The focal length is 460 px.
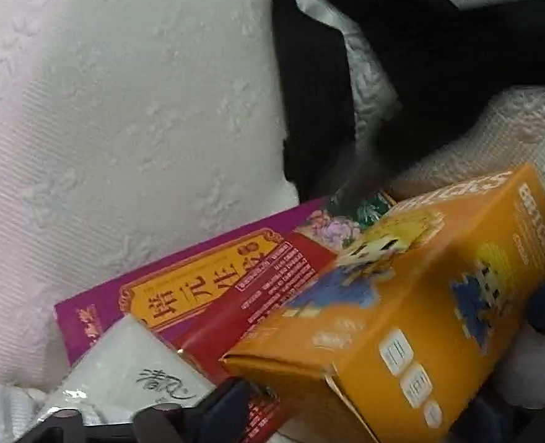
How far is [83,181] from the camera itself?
0.201m

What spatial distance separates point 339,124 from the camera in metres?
0.239

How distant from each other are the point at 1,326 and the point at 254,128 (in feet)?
0.521

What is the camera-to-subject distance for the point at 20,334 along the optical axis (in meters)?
0.180

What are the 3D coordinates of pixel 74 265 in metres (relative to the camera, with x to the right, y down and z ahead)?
(-0.091, 0.018, 0.197)

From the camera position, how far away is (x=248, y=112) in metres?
0.239

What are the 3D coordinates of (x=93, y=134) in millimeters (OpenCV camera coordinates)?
(-85, -42, 203)

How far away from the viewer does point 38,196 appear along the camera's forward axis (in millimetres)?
192

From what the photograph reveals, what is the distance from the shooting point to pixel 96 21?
20.3cm

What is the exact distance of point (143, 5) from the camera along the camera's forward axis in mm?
213

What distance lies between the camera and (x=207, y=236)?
22.5 cm

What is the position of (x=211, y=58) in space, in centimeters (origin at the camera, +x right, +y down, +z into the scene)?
(-3.4, -8.5, 23.0)

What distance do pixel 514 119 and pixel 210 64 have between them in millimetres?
150

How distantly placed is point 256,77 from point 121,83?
0.073 metres

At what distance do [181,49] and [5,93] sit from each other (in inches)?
3.58

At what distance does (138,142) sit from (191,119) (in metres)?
0.029

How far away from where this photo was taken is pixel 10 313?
181mm
